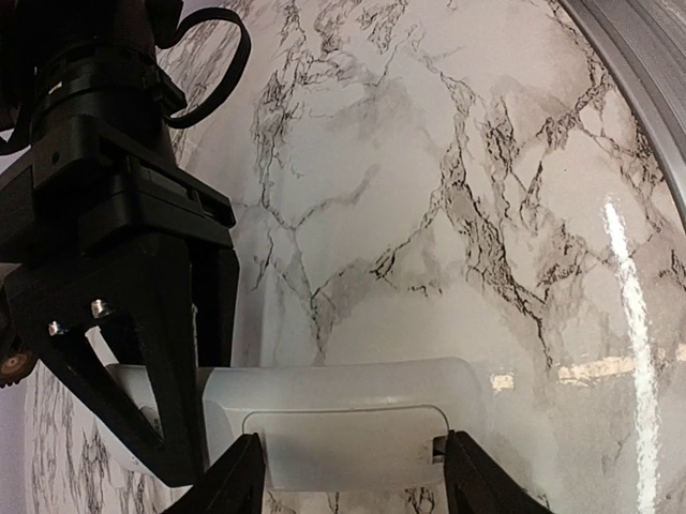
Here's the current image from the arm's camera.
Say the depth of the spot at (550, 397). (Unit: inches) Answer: The camera is 4.2 in from the spot at (550, 397).
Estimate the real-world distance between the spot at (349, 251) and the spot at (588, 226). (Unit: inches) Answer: Close to 4.1 in.
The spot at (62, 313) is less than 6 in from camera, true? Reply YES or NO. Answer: YES
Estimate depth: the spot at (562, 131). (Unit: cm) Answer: Looks like 13.4 cm.
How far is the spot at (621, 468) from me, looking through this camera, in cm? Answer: It's about 8.5 cm away.
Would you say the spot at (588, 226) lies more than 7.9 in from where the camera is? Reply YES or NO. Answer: NO
